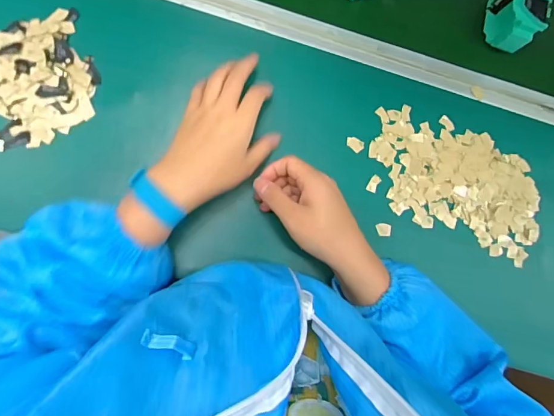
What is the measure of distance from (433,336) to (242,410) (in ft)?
0.792

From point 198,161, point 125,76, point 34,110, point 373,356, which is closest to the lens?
point 373,356

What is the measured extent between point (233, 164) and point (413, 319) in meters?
0.223

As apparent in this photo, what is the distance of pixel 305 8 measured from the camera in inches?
20.56

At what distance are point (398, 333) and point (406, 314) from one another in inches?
0.77

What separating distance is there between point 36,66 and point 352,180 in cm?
37.7

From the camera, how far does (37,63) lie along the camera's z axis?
442 mm

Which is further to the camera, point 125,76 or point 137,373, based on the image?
point 125,76

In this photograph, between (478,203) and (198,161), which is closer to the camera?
(198,161)

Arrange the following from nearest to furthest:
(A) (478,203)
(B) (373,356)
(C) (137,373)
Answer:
(C) (137,373) → (B) (373,356) → (A) (478,203)

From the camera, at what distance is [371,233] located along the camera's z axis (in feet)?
1.600

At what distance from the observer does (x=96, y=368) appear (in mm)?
269

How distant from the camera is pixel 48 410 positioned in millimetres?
233

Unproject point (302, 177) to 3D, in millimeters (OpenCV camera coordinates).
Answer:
(26, -32, 412)

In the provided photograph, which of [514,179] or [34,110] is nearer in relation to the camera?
[34,110]

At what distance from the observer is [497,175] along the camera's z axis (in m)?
0.490

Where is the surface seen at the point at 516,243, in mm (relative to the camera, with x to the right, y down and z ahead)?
(289, 39, 504)

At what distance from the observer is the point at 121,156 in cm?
64.5

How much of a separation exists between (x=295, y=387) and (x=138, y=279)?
0.160m

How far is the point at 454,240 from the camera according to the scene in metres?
0.507

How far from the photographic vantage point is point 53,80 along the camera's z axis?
1.443 ft

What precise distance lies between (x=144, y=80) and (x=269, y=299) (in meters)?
0.413

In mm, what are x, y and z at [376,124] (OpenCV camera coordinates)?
(121, -103, 489)
